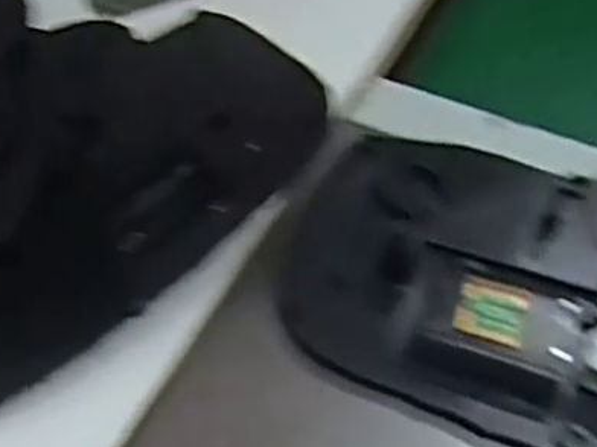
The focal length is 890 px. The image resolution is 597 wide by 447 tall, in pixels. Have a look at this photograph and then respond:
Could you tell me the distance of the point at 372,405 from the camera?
38.4 centimetres

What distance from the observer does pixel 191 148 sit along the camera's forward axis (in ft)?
1.44

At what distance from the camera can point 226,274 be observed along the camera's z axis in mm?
407

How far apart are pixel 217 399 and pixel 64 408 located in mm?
66

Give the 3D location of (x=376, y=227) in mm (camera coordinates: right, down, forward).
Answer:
(37, 2, 430)

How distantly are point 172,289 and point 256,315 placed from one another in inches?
1.57

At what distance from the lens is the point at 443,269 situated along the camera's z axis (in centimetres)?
40.5

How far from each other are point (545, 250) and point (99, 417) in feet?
0.68

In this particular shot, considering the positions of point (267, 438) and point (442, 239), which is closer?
point (267, 438)

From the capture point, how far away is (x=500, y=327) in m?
0.38

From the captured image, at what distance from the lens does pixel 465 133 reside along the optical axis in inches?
18.51

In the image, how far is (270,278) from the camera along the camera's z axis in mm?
415

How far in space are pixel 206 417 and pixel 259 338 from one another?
43 mm

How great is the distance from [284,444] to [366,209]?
12.2cm

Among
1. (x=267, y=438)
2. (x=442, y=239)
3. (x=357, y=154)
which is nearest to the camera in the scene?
(x=267, y=438)

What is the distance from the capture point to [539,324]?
37.7cm

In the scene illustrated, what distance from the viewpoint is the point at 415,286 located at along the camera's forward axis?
404 millimetres

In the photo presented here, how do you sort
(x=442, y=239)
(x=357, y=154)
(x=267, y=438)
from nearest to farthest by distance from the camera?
(x=267, y=438) → (x=442, y=239) → (x=357, y=154)

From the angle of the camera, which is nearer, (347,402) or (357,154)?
(347,402)

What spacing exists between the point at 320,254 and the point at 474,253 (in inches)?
2.72

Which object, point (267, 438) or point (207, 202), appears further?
point (207, 202)

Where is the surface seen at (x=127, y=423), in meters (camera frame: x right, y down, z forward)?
(-0.073, 0.085, 0.380)

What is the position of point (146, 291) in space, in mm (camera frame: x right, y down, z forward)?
(-68, 30, 398)
